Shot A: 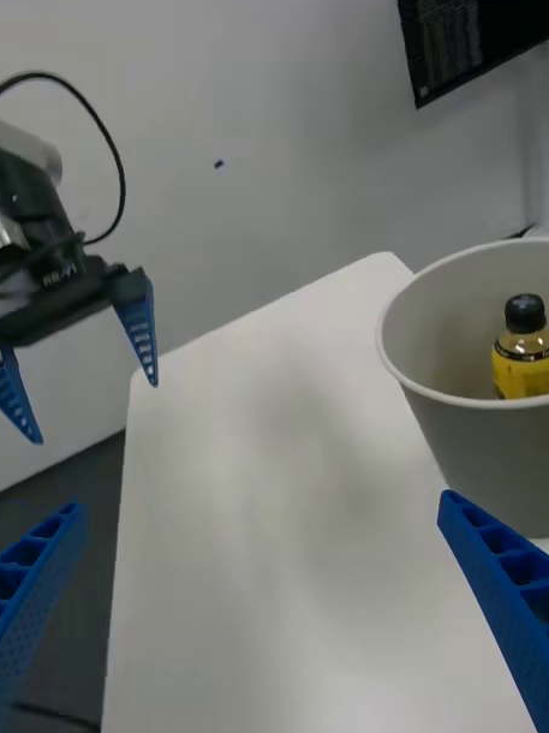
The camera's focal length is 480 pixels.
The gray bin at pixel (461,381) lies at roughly 0.54 m from the camera.
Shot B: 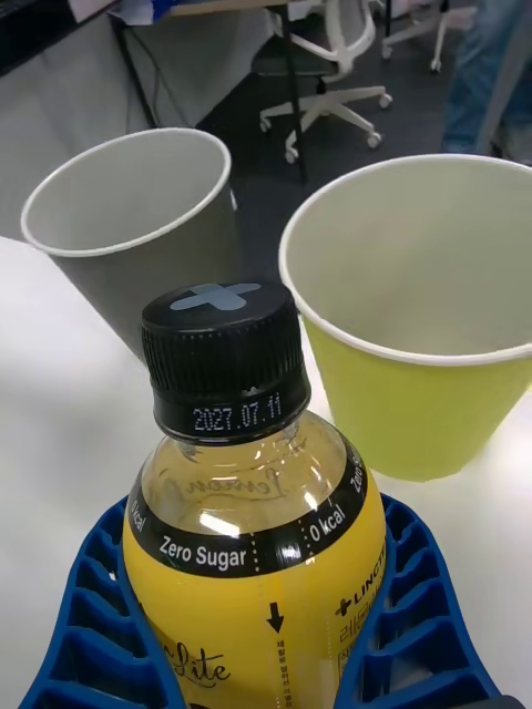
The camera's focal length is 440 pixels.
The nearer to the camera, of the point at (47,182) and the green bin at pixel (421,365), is the green bin at pixel (421,365).
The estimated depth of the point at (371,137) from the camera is 2.10 m.
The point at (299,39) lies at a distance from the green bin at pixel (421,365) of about 2.11 m.
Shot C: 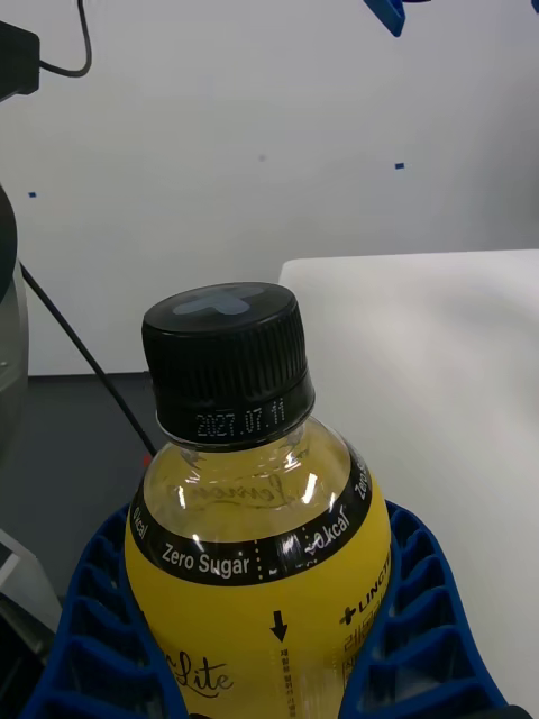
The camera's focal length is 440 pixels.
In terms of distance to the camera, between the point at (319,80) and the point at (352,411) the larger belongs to the point at (319,80).
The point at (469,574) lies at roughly 0.26 m from the camera.
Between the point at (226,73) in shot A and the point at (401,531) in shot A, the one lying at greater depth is the point at (226,73) in shot A.
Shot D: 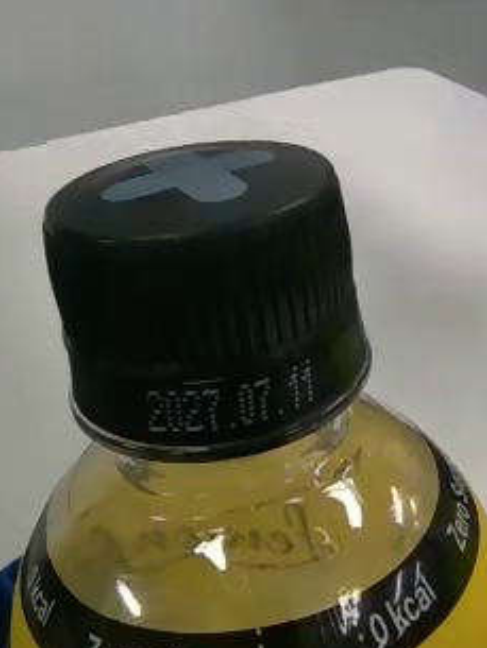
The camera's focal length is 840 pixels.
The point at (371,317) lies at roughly 0.55 m from the camera.
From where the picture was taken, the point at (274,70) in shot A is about 1.47 m away.
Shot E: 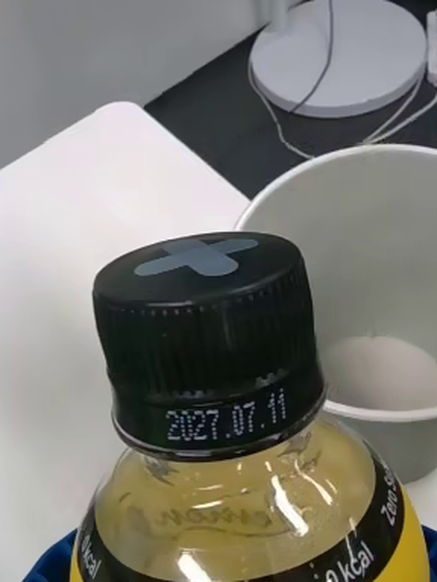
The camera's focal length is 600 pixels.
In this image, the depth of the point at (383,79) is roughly 1.81 m.
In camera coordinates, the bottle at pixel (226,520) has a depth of 0.10 m.
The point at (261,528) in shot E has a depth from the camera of 0.10 m.
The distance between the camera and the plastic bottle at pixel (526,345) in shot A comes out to 0.38 m.
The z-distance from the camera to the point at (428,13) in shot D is 1.88 m.
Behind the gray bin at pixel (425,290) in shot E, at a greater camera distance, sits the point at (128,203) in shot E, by 0.24 m.
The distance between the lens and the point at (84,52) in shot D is 1.68 m.
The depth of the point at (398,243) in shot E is 0.49 m.
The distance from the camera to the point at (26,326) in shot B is 0.67 m.
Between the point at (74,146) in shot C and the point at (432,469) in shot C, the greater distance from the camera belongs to the point at (74,146) in shot C.
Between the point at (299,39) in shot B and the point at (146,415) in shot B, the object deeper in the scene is the point at (299,39) in shot B.
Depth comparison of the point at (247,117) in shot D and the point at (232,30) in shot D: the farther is the point at (232,30) in shot D.
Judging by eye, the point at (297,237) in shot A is 1.78 m from the camera.
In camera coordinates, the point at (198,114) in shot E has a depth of 1.92 m.
